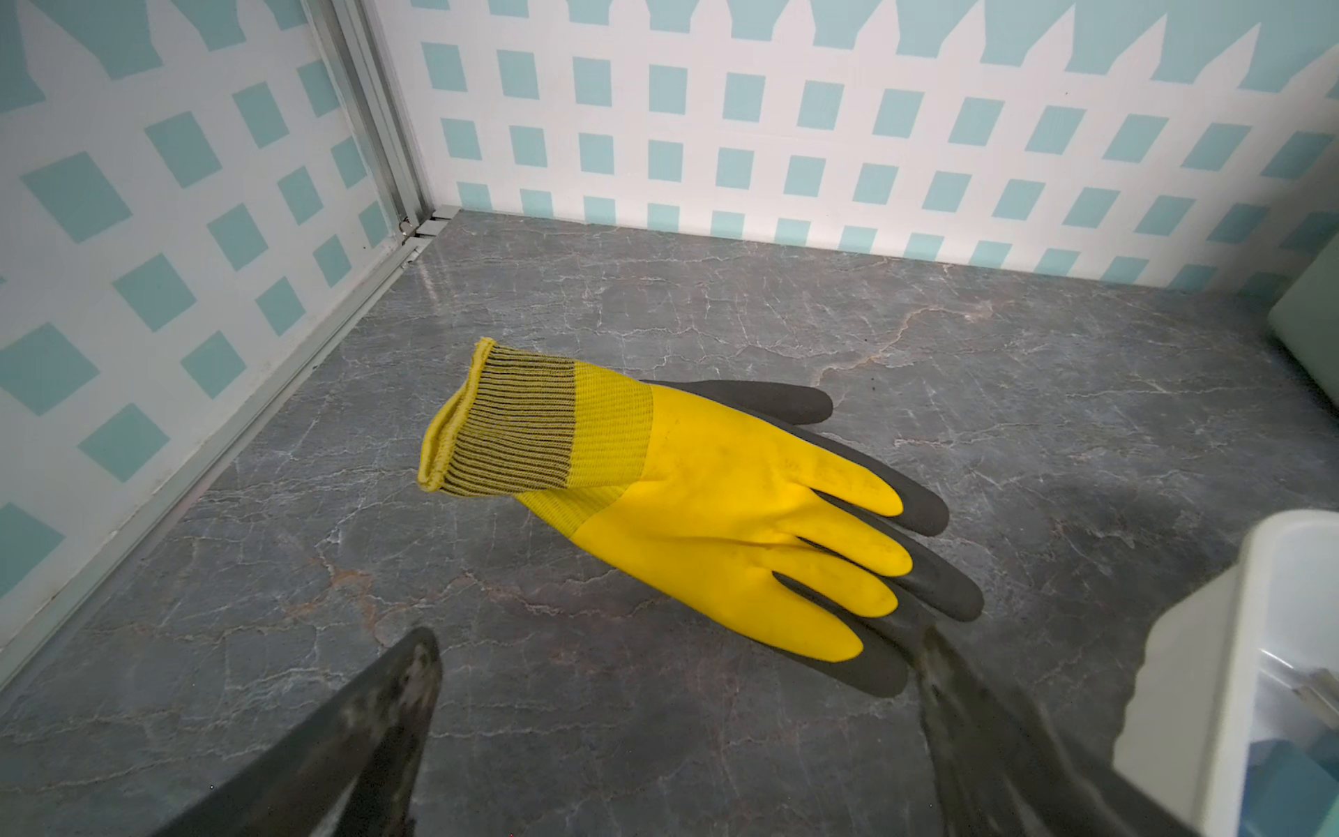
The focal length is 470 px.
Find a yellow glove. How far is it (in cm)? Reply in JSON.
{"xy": [676, 483], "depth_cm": 20.1}
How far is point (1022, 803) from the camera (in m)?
0.069
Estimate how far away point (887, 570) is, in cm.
17.9
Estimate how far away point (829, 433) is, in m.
0.255
